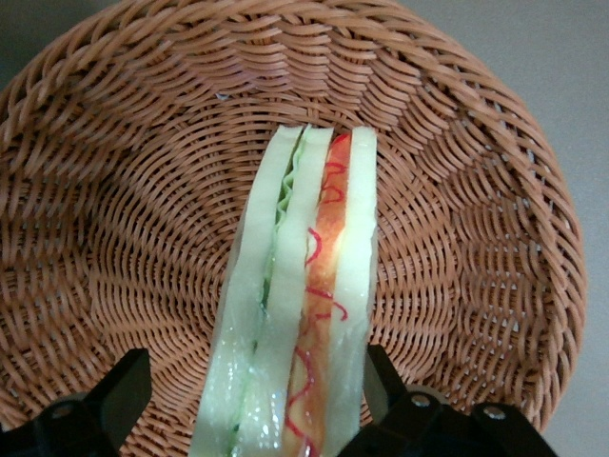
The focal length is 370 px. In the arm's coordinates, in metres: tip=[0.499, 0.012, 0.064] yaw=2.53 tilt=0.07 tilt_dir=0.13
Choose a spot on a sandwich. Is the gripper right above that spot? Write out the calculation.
Sandwich: at (305, 248)
Spot straight below the gripper: (279, 351)
Gap right in the image ≈ 0.013 m
Gap up in the image ≈ 0.051 m
Image right, in the arm's axes = (cos(yaw), sin(yaw)) = (cos(2.53), sin(2.53)) = (-0.819, 0.574)
Image up, in the arm's axes = (-sin(yaw), cos(yaw)) = (-0.574, -0.819)
Move = gap right × image right + gap up × image up = 0.013 × (-0.819, 0.574) + 0.051 × (-0.574, -0.819) = (-0.040, -0.034) m
New position = tip + move = (0.499, 0.012) + (-0.040, -0.034) = (0.459, -0.022) m
Distance to move = √((-0.040)² + (-0.034)²) = 0.052 m
Lined up (within 0.02 m)? 0.052 ≥ 0.02, so no
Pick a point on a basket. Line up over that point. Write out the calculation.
Basket: at (124, 189)
Spot straight below the gripper: (279, 351)
Gap right in the image ≈ -0.092 m
Gap up in the image ≈ 0.066 m
Image right, in the arm's axes = (cos(yaw), sin(yaw)) = (cos(2.53), sin(2.53)) = (-0.819, 0.574)
Image up, in the arm's axes = (-sin(yaw), cos(yaw)) = (-0.574, -0.819)
Move = gap right × image right + gap up × image up = -0.092 × (-0.819, 0.574) + 0.066 × (-0.574, -0.819) = (0.037, -0.107) m
New position = tip + move = (0.499, 0.012) + (0.037, -0.107) = (0.536, -0.095) m
Distance to move = √(0.037² + (-0.107)²) = 0.113 m
Lined up already (within 0.02 m)? 0.113 ≥ 0.02, so no
